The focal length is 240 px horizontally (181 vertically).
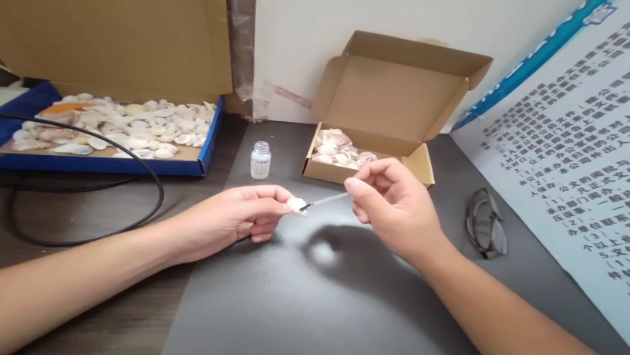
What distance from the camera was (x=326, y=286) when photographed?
0.738ft

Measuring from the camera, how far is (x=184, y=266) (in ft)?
0.71

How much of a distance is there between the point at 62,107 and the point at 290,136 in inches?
13.39

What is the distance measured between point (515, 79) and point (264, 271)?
1.703ft

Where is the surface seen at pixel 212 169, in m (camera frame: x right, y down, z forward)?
(-0.140, -0.014, 0.322)

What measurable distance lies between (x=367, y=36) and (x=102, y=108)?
1.285 ft

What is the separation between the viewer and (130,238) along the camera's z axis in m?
0.17

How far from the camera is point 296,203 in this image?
233 mm

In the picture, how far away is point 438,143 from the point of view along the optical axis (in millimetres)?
536

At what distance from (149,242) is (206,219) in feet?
0.15

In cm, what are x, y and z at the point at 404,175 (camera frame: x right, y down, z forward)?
(7.8, -0.2, 22.2)

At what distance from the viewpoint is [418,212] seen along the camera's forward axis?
20.4 centimetres

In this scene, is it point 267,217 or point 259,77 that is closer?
point 267,217

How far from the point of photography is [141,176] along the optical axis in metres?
0.28

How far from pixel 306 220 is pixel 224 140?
215 millimetres

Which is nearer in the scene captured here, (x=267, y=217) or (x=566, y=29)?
(x=267, y=217)

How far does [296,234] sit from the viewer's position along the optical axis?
26.8cm

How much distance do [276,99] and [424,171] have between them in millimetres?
270

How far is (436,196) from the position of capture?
439 millimetres

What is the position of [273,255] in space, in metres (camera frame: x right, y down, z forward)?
(-0.043, 0.108, 0.242)

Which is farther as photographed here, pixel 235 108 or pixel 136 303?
pixel 235 108
